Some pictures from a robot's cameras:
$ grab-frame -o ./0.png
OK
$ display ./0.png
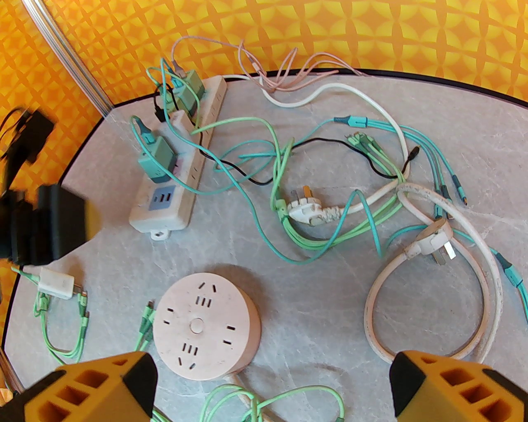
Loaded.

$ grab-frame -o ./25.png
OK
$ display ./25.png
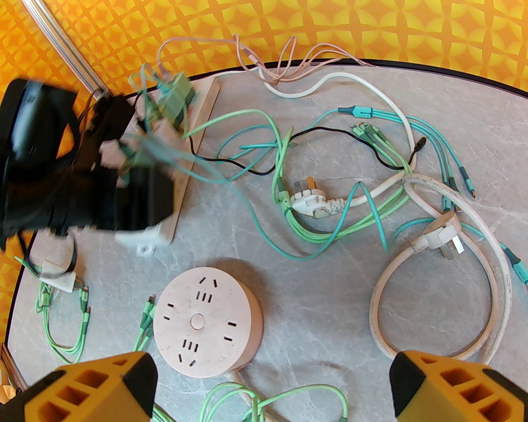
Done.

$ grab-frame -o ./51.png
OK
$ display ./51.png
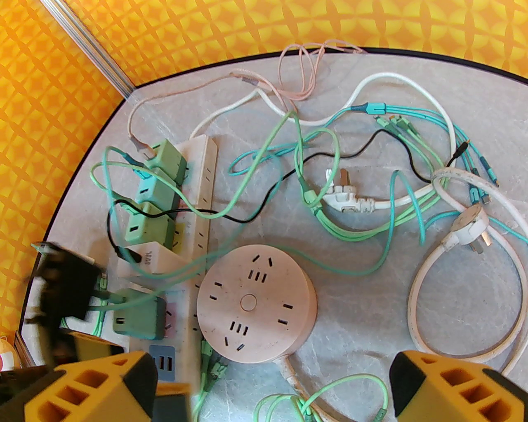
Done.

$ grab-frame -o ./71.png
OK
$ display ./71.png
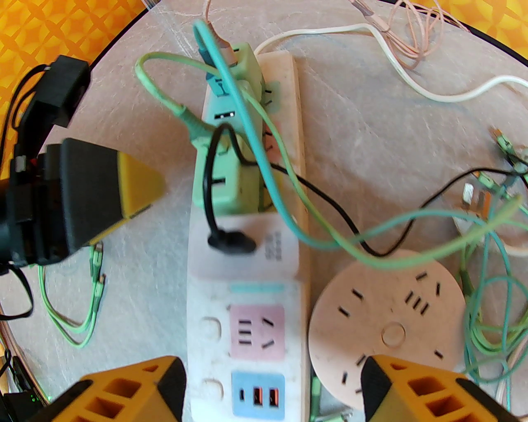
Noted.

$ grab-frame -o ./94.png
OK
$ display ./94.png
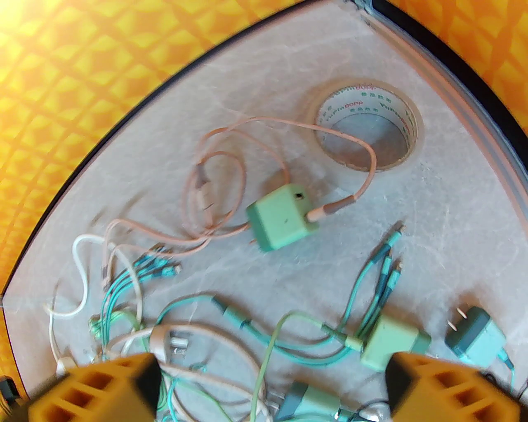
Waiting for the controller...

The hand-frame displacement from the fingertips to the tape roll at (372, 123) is 95 mm to the right, 63 mm up and 184 mm forward.
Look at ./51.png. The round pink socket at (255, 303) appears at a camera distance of 212 mm.
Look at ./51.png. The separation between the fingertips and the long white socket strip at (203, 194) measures 232 mm.
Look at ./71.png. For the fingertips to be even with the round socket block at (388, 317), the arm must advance 42 mm.
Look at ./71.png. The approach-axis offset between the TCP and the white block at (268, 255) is 78 mm.
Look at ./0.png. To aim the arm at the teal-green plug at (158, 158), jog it 126 mm to the left and 15 mm up.
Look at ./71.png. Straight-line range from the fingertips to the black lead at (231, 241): 77 mm.
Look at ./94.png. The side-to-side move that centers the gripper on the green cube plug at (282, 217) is 11 mm to the right.
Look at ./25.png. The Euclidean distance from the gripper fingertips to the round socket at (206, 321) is 141 mm.
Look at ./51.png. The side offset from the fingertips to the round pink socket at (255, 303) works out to 8 mm to the left.
